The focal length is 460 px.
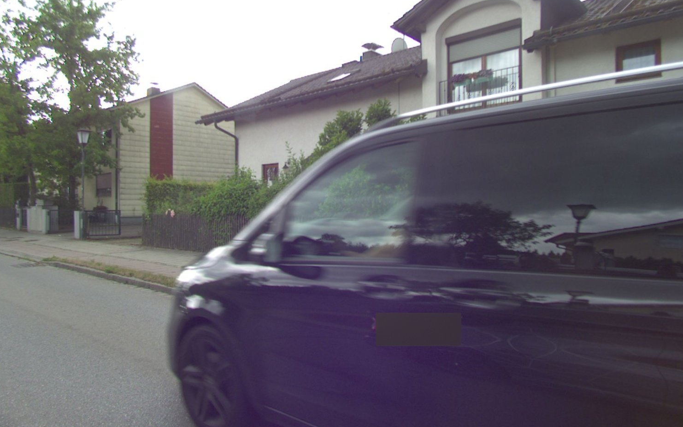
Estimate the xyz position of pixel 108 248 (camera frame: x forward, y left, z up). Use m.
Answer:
(14.03, 7.37, -1.08)

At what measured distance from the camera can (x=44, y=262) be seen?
11.0 metres

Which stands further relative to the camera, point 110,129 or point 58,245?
point 110,129

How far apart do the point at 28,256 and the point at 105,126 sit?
12814mm

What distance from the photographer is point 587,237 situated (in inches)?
74.8

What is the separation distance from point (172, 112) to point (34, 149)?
8.74 metres

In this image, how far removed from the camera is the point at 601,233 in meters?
1.81

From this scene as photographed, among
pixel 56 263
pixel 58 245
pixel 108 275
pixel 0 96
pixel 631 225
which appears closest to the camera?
pixel 631 225

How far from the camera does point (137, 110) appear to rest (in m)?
22.3

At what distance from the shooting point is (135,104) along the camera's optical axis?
25315 millimetres

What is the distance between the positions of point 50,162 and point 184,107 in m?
8.13

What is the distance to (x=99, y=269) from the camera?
29.9ft

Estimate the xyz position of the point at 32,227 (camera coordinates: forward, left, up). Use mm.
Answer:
(20259, 14341, -637)

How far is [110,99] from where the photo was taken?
21.3m

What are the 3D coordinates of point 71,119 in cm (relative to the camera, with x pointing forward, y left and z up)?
(2109, 1305, 441)

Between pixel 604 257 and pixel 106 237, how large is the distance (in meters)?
18.2

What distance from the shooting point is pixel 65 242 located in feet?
54.8

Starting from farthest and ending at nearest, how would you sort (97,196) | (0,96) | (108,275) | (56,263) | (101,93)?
(97,196)
(101,93)
(0,96)
(56,263)
(108,275)

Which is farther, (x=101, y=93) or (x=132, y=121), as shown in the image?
(x=132, y=121)

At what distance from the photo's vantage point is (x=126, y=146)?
24.9 metres

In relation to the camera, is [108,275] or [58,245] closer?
[108,275]

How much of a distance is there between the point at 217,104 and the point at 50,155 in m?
11.0

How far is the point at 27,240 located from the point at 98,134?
6.41 m
